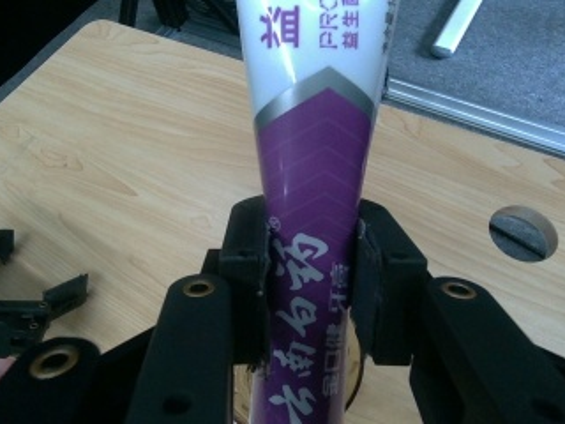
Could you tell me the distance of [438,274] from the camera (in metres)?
0.30

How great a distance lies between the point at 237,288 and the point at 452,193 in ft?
1.00

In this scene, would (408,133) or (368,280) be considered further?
(408,133)

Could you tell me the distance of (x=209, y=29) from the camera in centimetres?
143.1

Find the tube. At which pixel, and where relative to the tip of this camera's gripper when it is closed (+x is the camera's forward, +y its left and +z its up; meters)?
[316,177], offset (-0.030, -0.003, 0.014)

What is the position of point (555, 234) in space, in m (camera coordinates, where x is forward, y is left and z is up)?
(0.313, -0.217, -0.018)

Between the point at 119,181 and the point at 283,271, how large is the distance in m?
0.33

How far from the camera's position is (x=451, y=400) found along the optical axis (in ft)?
0.21

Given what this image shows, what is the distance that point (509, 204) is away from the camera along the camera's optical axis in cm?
32.7

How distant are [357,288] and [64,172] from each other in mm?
384

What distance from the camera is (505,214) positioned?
1.085ft

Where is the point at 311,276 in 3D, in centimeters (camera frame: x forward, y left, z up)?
(8.8, -0.7, -1.5)

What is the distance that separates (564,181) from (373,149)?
0.16m

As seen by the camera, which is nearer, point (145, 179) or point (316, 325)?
point (316, 325)

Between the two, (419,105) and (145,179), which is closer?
(145,179)

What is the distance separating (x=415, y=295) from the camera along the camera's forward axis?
0.08m

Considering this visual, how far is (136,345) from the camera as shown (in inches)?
2.62

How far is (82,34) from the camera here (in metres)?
0.49
